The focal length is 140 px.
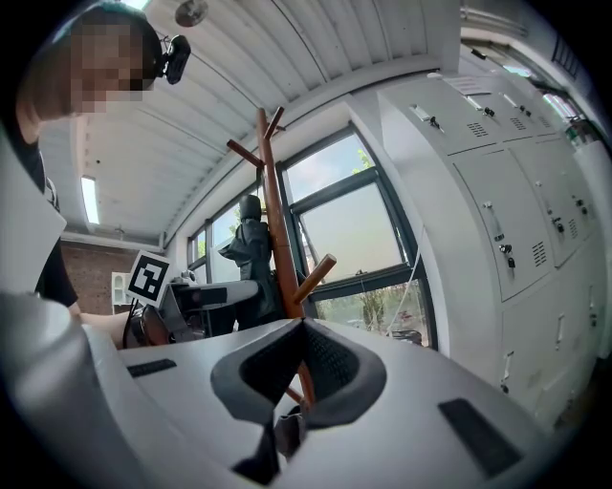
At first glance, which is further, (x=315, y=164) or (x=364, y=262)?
(x=315, y=164)

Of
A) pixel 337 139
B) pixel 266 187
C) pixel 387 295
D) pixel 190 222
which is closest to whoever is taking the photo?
pixel 266 187

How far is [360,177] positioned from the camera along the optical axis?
3.650 feet

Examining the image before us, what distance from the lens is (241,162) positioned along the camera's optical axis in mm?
1497

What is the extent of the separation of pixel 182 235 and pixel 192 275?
3277 mm

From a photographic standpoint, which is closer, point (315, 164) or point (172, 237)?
point (315, 164)

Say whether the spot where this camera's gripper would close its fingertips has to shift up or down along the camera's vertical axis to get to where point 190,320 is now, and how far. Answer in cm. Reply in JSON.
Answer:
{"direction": "down", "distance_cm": 5.2}

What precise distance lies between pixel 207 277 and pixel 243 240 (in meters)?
2.29

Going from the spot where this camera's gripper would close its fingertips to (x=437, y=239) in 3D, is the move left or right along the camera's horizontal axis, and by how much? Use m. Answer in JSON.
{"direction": "right", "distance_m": 0.597}

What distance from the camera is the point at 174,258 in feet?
7.57

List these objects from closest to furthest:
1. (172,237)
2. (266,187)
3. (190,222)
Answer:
(266,187)
(190,222)
(172,237)

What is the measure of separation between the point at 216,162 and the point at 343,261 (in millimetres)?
2015

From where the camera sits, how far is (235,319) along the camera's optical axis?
186mm

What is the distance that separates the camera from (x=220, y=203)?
1.98m

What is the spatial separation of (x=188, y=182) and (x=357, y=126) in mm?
2356

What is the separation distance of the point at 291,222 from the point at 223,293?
47.68 inches

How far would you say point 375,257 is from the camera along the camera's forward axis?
45.52 inches

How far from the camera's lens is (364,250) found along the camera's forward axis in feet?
3.91

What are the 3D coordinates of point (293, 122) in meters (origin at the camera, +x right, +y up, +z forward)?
(-0.127, 1.249, 1.203)

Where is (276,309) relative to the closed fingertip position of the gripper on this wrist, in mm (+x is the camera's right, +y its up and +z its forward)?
(-34, -40, 89)

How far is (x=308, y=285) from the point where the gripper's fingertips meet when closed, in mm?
91

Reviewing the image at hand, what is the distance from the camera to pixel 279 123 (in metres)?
1.19

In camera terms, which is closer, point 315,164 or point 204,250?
point 315,164

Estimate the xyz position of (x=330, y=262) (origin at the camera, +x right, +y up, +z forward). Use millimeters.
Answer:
(32, -21, 182)

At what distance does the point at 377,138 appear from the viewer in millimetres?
811

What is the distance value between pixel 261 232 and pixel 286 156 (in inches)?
64.78

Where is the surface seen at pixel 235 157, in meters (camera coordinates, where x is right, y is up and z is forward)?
(-0.808, 1.025, 1.424)
